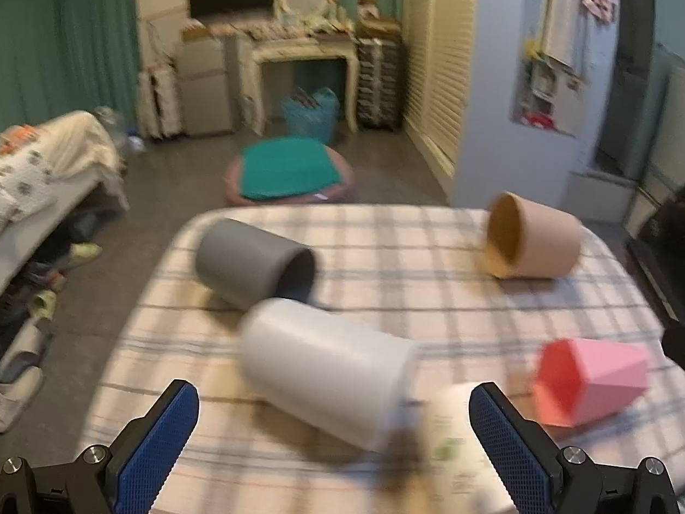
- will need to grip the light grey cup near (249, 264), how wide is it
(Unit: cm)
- 6 centimeters.
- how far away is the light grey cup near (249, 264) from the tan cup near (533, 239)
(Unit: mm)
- 248 millimeters.
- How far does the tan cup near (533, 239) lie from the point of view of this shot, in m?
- 0.26 meters.
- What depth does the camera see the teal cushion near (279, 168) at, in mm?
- 632 millimeters.
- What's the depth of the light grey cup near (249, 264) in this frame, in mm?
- 248 millimeters.
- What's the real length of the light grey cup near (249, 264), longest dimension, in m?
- 0.11 meters.
